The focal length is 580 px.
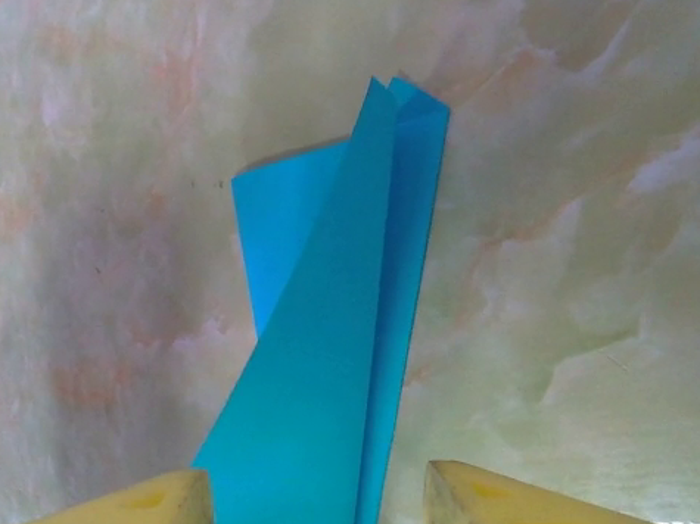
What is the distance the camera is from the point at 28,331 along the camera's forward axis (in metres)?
0.341

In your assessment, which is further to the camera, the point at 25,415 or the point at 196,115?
the point at 25,415

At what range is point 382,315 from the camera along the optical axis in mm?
153

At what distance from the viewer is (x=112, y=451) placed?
28.2 centimetres

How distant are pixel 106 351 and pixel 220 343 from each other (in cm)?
9.6

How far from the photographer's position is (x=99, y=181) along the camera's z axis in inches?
9.98

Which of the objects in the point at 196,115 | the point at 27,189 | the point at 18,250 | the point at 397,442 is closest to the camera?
the point at 397,442

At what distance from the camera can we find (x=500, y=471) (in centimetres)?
14.0

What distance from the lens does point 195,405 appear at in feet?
0.736

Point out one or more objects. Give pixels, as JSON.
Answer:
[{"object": "paper", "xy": [339, 356]}]

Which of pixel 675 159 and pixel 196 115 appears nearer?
pixel 675 159

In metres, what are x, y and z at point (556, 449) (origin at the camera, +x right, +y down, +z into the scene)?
(0.045, 0.042, 0.130)

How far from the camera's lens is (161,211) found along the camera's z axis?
0.223m

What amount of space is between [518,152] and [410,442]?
0.081 metres

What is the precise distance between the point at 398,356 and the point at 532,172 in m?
0.058

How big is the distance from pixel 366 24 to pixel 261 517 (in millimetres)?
130

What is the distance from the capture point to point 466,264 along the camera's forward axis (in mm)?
138

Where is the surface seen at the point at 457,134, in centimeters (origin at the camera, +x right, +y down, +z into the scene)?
(2.5, -3.0, 13.6)
